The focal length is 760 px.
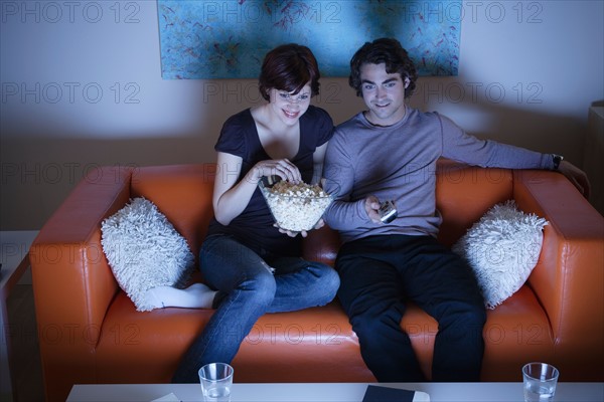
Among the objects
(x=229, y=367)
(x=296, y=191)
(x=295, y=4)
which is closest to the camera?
(x=229, y=367)

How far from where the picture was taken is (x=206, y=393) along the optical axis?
1652 millimetres

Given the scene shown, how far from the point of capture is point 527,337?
2154 millimetres

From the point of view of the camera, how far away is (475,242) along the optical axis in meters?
2.33

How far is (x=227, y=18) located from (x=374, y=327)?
141 cm

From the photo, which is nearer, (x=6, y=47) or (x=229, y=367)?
(x=229, y=367)

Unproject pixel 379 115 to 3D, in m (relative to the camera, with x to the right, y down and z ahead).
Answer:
(0.24, -0.27, 2.39)

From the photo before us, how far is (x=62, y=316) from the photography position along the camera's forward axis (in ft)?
6.96

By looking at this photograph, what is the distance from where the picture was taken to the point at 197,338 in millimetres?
2102

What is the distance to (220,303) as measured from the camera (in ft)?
7.20

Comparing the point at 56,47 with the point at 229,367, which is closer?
the point at 229,367

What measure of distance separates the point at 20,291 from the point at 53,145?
25.5 inches

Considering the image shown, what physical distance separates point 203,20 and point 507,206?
1335 mm

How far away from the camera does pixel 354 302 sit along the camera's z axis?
219 centimetres

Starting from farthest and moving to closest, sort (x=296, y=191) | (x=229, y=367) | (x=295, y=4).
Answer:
(x=295, y=4) → (x=296, y=191) → (x=229, y=367)

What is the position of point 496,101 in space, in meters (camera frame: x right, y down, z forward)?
(0.78, -0.40, 3.04)

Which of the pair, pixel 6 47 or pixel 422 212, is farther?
pixel 6 47

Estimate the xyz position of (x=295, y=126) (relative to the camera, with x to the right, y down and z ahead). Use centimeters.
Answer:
(-2, -23, 238)

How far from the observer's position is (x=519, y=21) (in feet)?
9.65

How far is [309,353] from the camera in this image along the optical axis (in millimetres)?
2164

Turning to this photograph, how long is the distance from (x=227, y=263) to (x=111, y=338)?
0.39 m

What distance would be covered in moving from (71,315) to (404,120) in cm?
117

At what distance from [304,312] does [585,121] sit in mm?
1558
